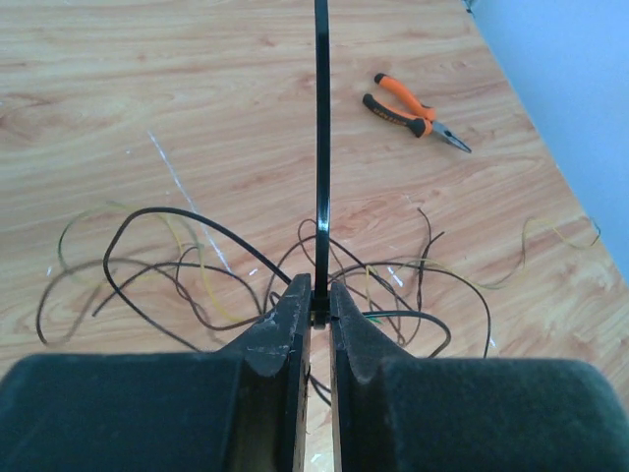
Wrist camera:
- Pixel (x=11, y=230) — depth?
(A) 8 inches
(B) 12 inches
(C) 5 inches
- B
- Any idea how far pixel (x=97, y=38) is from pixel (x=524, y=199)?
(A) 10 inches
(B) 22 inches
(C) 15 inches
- B
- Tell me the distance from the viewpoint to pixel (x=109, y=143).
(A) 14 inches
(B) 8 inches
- A
